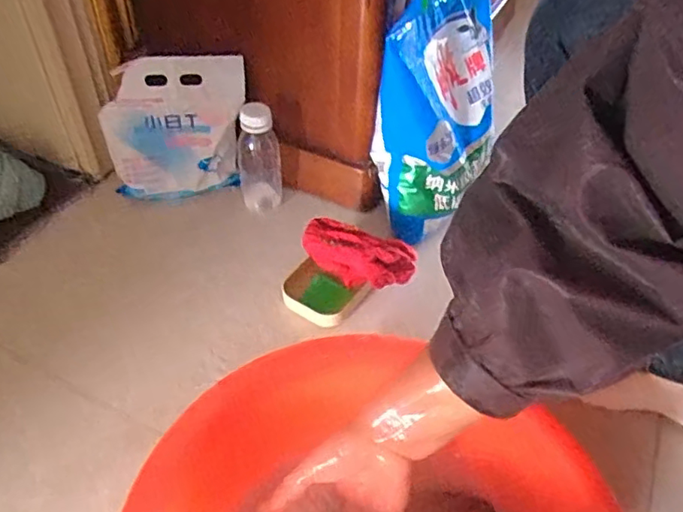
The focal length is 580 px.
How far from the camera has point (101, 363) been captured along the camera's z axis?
66.5 centimetres

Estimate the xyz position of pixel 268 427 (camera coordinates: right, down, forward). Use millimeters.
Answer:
(-64, 151, 513)

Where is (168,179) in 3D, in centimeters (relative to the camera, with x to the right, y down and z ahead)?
(-24.7, -10.9, 83.4)

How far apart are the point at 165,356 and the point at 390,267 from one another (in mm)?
280

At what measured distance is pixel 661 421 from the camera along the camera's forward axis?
59.8 cm

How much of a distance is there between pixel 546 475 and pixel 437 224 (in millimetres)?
361

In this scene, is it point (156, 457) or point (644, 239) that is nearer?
point (644, 239)

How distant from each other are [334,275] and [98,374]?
28.9 cm

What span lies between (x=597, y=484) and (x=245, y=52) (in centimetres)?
63.4

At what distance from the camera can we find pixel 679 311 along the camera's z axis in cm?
34.1

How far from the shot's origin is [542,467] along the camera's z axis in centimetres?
48.9

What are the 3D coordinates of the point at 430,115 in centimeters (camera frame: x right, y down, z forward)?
(11.3, -18.0, 74.5)

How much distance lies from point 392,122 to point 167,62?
30.7 cm

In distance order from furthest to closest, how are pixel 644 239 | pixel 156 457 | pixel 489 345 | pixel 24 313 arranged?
pixel 24 313 → pixel 156 457 → pixel 489 345 → pixel 644 239

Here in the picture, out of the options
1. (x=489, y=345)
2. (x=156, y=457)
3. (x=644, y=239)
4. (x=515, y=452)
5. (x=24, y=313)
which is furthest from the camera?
(x=24, y=313)

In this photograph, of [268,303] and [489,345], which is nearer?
[489,345]

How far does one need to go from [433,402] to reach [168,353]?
36.4cm

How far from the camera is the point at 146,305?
730 mm

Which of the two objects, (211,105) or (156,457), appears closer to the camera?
(156,457)

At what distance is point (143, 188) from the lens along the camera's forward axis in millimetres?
838

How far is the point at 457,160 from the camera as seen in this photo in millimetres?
738

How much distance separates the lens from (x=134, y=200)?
841 mm

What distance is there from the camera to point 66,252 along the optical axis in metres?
0.77
